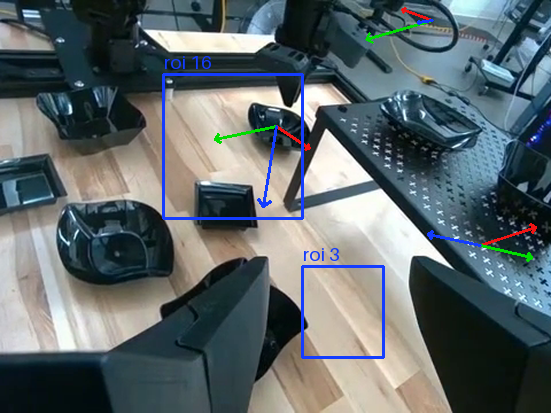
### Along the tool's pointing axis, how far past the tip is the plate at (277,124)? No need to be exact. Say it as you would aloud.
Forty-two centimetres

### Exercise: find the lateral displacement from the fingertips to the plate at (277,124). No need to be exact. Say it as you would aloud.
Left six centimetres

